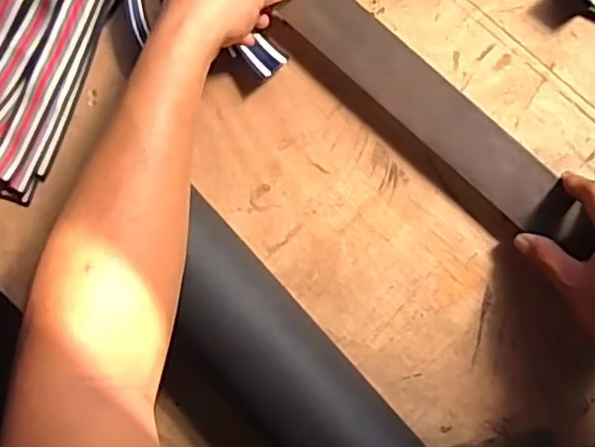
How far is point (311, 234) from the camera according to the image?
526mm

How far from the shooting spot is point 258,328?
0.456 m

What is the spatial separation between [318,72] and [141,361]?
26.3cm

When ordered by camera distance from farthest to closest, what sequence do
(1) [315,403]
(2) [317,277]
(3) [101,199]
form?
(2) [317,277] > (1) [315,403] > (3) [101,199]

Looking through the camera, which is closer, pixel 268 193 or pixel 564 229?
pixel 564 229

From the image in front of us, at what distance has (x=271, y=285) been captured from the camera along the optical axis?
0.486 meters

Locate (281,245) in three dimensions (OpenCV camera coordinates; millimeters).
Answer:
(-13, 18, 530)

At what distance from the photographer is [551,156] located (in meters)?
0.488

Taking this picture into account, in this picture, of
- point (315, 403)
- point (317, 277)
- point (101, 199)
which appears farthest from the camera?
point (317, 277)

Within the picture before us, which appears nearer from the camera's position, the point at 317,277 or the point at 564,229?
the point at 564,229

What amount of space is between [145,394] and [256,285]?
0.424 feet

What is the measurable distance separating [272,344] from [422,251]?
0.143 metres

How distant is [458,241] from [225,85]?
0.745ft

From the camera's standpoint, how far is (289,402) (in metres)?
0.467

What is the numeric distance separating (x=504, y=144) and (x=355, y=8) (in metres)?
0.155

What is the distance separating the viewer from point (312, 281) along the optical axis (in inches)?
20.69

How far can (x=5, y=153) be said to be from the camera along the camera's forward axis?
548 millimetres

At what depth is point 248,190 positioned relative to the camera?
53.2 centimetres

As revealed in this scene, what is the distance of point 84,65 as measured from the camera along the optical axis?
0.543 metres

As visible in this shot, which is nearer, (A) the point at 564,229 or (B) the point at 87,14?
(A) the point at 564,229

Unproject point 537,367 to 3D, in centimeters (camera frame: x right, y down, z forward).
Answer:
(18.5, 11.0, 50.1)

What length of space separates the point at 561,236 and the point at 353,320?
17.2 centimetres

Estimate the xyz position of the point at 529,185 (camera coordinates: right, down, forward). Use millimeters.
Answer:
(173, -28, 473)
